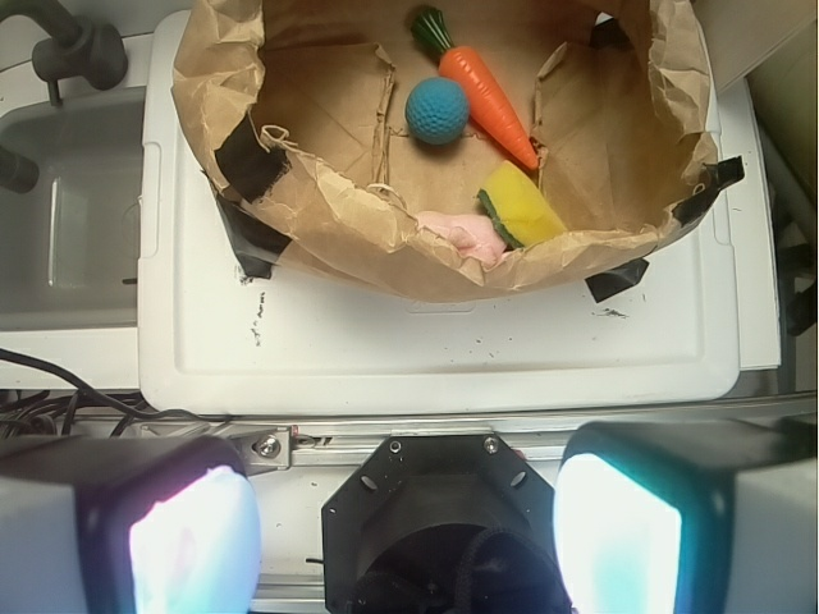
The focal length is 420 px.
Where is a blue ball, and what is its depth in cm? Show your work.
Location: (438, 111)
Endpoints: (437, 77), (437, 145)
Size in the image = 145 - 77 = 68 px
True size: about 4.1 cm
Distance = focal length * true size / size in the image = 420 * 4.1 / 68 = 25.3 cm
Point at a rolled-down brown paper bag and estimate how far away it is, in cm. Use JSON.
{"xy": [334, 218], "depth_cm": 16.6}
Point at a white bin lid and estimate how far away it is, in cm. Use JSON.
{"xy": [422, 347], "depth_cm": 27.9}
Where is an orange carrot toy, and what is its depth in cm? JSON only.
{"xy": [486, 94], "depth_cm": 27.1}
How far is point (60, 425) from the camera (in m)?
0.287
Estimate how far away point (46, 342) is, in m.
0.291
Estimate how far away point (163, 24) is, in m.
0.296
